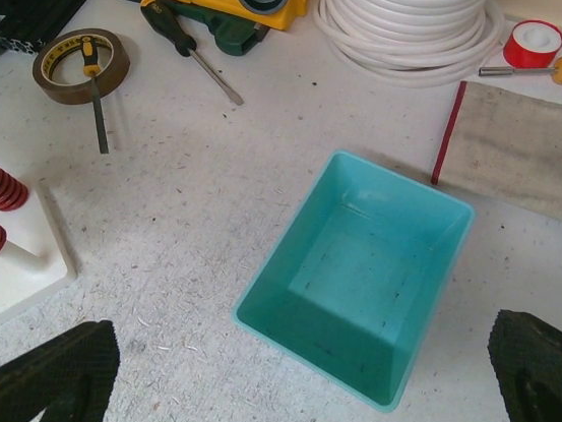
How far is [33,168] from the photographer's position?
390 millimetres

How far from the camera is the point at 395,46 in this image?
0.379m

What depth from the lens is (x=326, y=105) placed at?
0.401 m

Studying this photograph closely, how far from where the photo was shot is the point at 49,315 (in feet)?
1.058

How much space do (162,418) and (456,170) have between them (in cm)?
30.5

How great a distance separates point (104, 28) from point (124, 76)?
9.2 centimetres

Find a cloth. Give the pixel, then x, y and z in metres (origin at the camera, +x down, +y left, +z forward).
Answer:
(539, 156), at (-0.048, -0.226, 0.335)

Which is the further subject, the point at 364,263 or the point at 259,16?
the point at 259,16

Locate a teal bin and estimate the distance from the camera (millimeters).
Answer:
(360, 273), 319 millimeters

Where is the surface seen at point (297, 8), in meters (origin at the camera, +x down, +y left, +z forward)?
(-0.235, -0.019, 0.450)

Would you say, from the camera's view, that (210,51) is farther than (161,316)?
Yes

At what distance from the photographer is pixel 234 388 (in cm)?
28.9

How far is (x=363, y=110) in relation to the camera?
39.5cm

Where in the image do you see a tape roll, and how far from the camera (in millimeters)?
(81, 57), 454 millimeters

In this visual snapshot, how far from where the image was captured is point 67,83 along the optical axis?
0.437m

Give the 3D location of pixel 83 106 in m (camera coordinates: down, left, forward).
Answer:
(-0.112, 0.212, 0.424)

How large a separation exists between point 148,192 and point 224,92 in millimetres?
135

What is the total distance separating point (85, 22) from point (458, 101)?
0.448m

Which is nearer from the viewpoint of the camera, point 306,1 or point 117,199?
point 117,199

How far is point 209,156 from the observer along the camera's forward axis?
0.383 m

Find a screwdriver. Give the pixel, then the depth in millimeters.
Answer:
[188, 45], 435 millimeters
